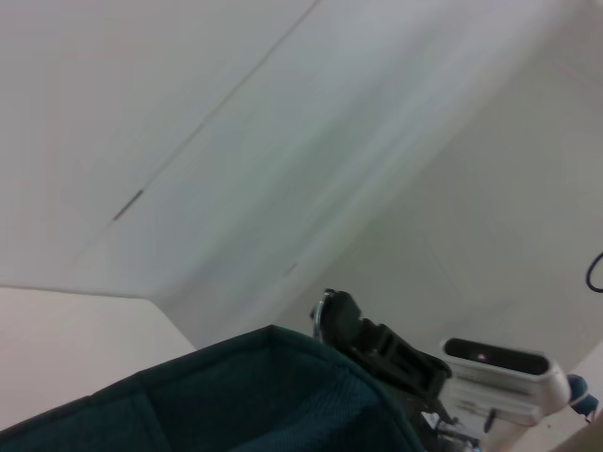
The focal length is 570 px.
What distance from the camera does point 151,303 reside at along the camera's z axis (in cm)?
82.5

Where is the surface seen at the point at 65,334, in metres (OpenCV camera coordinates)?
(-0.229, 0.106, 0.576)

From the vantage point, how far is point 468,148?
155.7cm

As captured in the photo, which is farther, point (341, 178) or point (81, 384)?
point (341, 178)

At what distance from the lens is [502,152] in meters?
1.543

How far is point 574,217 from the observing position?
1525 millimetres

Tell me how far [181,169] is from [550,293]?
1239mm

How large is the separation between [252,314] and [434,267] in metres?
0.537

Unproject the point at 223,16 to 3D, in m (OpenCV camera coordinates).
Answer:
(-0.061, -0.180, 0.490)

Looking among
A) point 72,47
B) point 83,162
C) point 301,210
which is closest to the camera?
point 72,47

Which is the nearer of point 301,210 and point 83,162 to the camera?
point 83,162

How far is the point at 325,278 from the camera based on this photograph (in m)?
1.605

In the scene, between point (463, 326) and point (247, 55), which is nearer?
point (247, 55)

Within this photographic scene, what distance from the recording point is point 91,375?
21.75 inches

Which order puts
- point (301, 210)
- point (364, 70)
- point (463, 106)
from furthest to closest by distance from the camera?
point (463, 106) > point (301, 210) > point (364, 70)

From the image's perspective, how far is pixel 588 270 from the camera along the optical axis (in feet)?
4.985

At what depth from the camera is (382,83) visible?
34.22 inches

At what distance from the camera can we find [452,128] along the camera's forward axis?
145.5 cm

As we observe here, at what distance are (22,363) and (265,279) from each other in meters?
0.740

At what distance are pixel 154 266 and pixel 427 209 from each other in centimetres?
99.6

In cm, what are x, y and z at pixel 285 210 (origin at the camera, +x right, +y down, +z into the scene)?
(-1.8, -3.1, 97.2)

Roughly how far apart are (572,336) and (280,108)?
1.205 m

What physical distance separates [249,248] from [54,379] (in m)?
0.503
